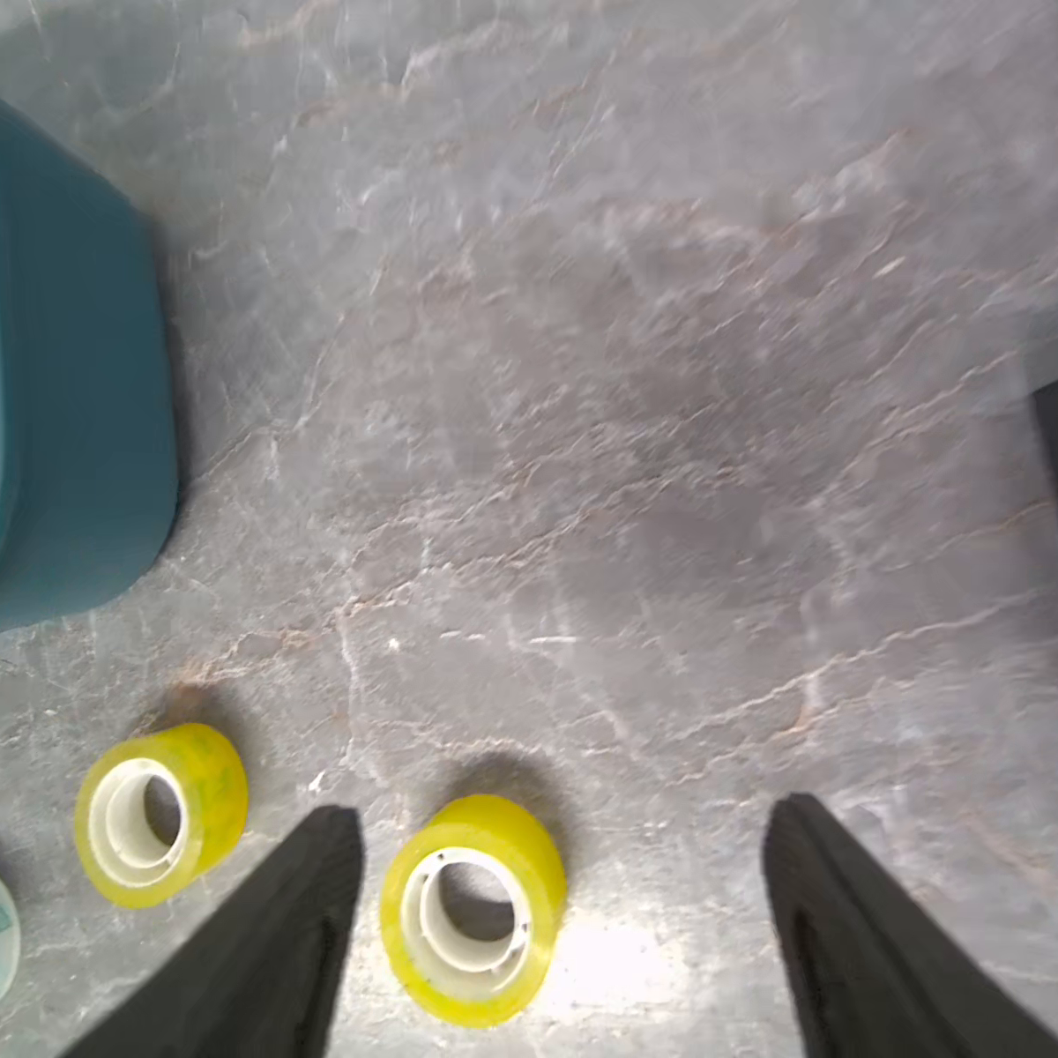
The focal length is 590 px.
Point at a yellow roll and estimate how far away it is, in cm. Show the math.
Position in the image: (137, 868)
Edges: (116, 747), (203, 872)
Size in the image = √((203 − 116)² + (872 − 747)²) = 152 px
Actual size ≈ 4.5 cm
Distance from the camera = focal length × actual size ÷ size in the image = 590 × 4.5 ÷ 152 = 17.5 cm
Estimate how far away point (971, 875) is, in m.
0.148
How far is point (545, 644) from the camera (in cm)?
17.5
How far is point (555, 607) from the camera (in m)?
0.175
